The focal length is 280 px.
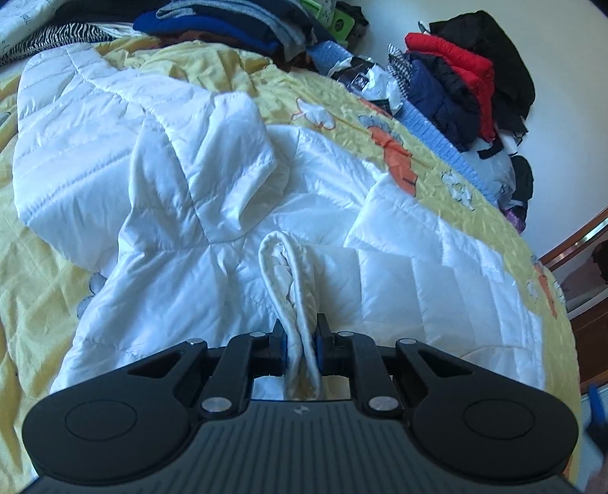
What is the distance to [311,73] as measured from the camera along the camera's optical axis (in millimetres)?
446

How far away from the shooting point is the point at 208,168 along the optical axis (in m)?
0.152

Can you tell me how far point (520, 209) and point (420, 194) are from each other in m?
1.630

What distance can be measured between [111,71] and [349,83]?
1.600 ft

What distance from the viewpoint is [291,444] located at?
0.156ft

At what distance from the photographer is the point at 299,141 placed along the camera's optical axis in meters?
0.232

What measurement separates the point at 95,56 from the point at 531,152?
2224mm

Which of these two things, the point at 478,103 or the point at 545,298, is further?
the point at 478,103

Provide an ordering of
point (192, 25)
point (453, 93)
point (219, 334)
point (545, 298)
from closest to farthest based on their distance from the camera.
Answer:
point (219, 334), point (192, 25), point (545, 298), point (453, 93)

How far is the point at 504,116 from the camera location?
113.2 centimetres

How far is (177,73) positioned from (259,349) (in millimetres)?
294

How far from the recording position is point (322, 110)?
0.330 metres

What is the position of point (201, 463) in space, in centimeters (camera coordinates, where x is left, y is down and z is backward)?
(1.9, 3.9, -4.0)

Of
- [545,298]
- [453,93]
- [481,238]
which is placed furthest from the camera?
[453,93]

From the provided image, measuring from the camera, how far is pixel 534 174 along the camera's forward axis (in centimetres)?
143.6

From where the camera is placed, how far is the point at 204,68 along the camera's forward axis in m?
0.266

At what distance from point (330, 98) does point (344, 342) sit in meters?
0.438

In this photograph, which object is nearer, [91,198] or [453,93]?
[91,198]

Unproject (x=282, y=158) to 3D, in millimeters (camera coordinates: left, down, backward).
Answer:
(15, -75, -217)

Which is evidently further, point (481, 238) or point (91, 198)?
point (481, 238)

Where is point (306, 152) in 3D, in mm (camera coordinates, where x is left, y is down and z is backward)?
(-4, -86, -234)

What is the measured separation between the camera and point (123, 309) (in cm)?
11.9

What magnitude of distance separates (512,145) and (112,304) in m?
1.840
